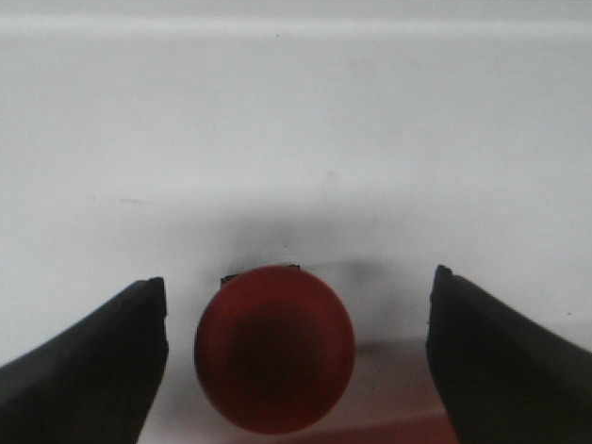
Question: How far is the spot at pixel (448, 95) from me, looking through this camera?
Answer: 0.211 m

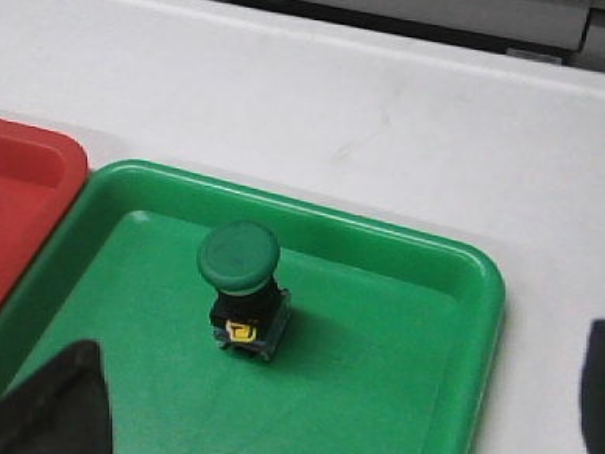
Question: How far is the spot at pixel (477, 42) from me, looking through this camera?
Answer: 0.555 m

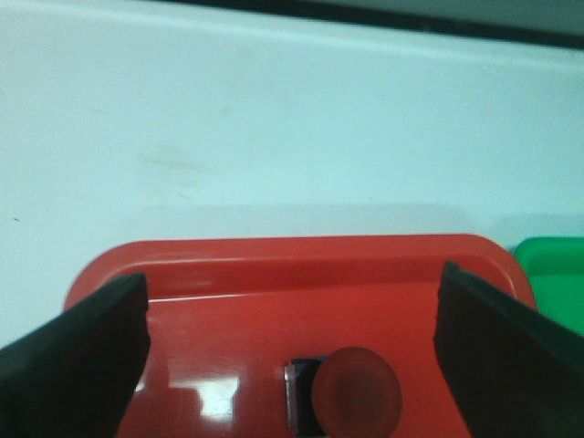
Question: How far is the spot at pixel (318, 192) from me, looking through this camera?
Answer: 0.306 m

